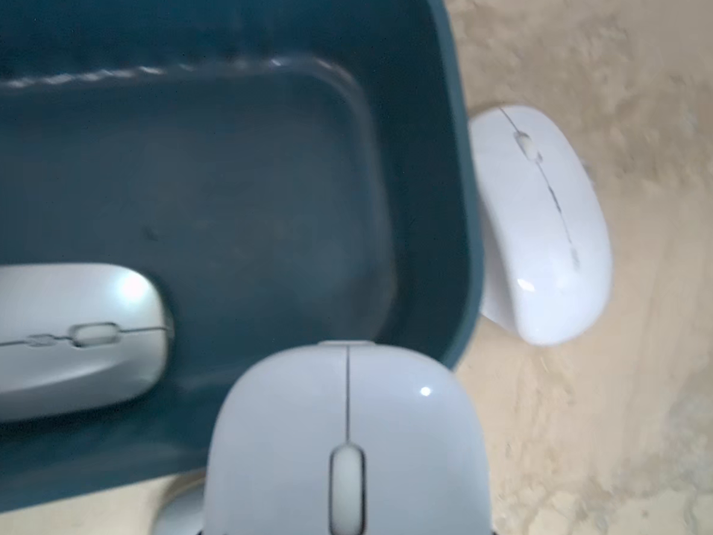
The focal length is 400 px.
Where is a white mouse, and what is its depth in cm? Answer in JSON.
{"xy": [545, 227], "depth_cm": 17.5}
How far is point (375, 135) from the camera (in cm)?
18.4
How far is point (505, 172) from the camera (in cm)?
18.1
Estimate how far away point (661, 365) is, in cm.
21.7
